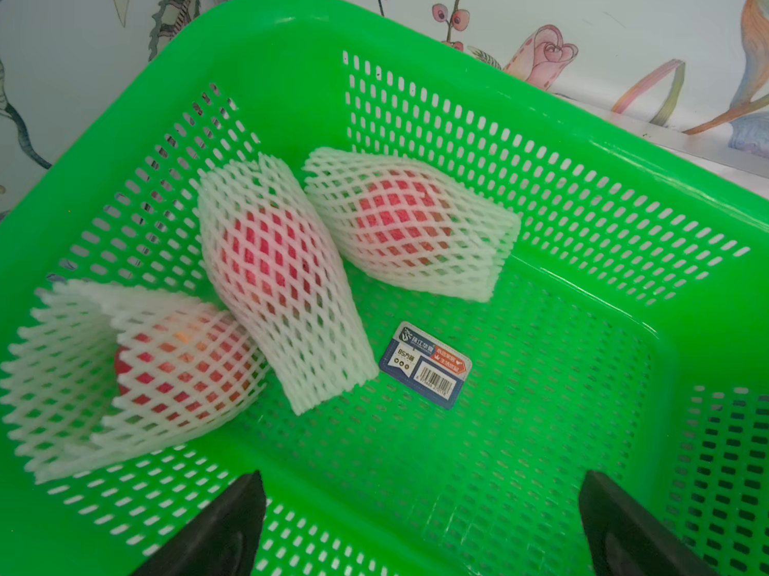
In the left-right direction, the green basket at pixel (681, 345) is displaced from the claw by 172 millimetres to the right.
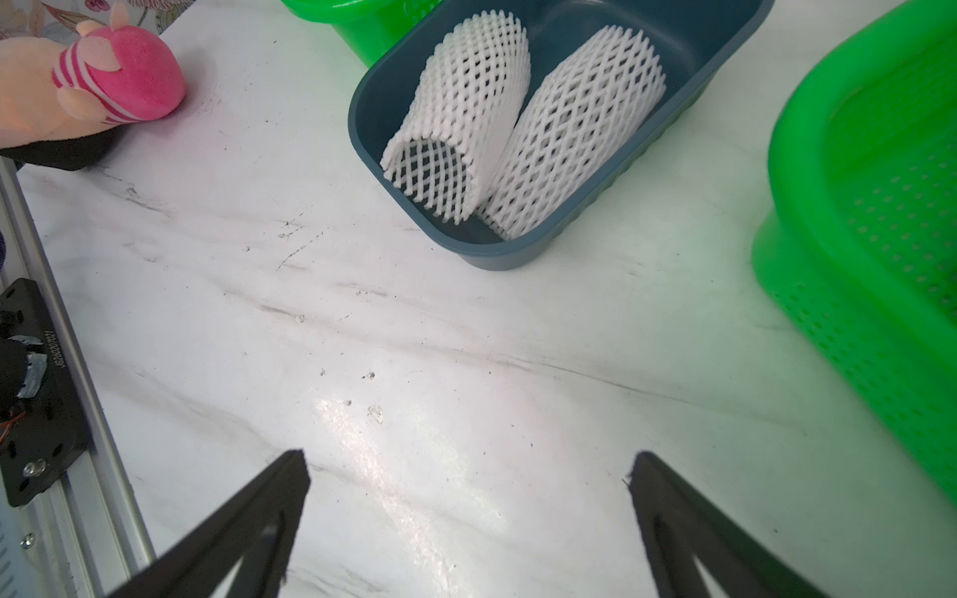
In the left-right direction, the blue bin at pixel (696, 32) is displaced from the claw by 159 millimetres to the right.
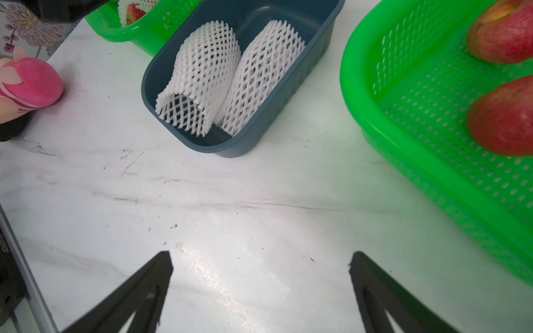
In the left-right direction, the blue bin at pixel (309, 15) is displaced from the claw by 67 millimetres to the right.
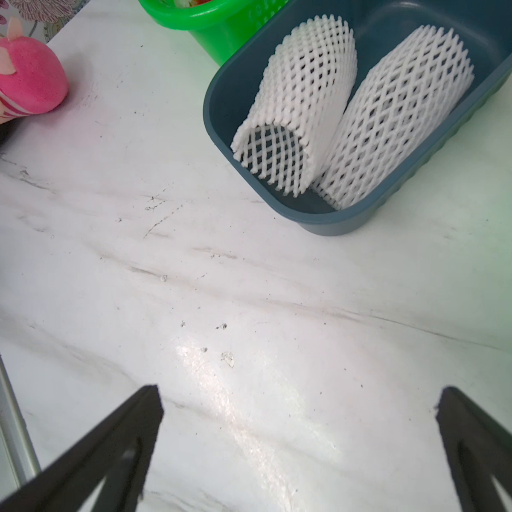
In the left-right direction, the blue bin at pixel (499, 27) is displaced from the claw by 162 millimetres to the right.
